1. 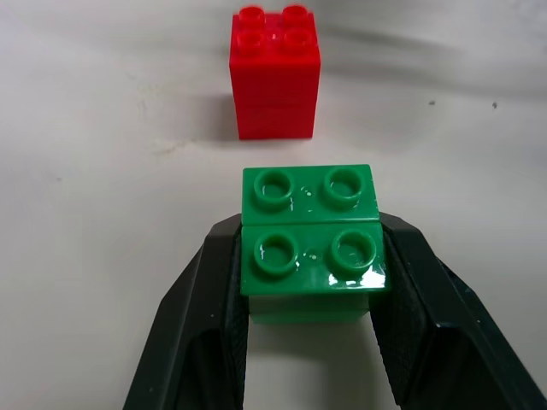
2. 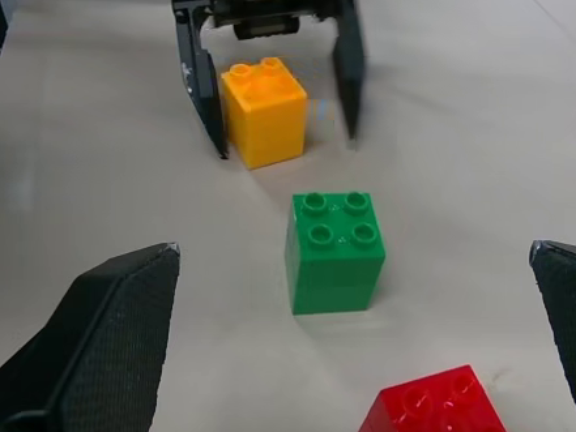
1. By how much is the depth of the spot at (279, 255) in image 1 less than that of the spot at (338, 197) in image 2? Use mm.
117 millimetres
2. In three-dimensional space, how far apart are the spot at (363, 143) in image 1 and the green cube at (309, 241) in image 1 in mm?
~80 millimetres
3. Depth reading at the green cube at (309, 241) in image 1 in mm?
~76 millimetres
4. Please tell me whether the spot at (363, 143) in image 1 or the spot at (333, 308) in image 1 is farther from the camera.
the spot at (363, 143) in image 1
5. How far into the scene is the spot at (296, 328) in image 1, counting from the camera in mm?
~93 millimetres
